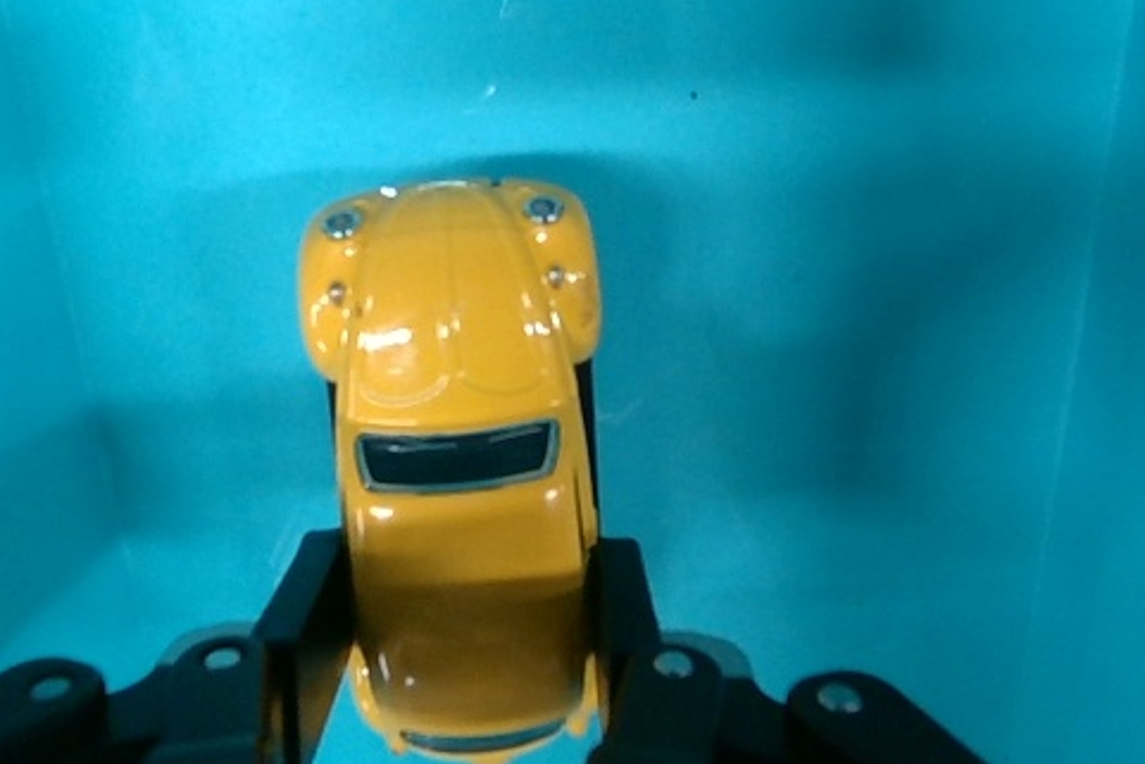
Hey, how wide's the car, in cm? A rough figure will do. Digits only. 4
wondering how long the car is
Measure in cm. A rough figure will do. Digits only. 9
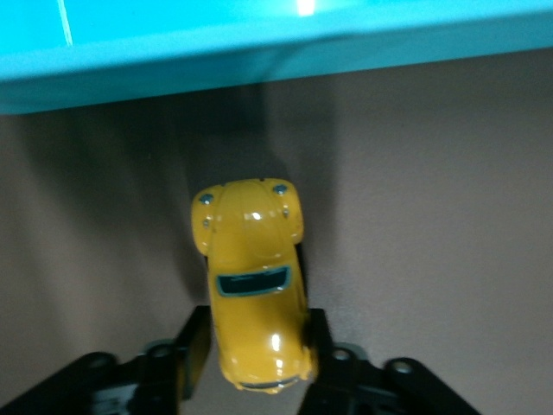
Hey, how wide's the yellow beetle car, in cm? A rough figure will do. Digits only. 4
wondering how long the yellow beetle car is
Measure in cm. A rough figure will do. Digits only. 9
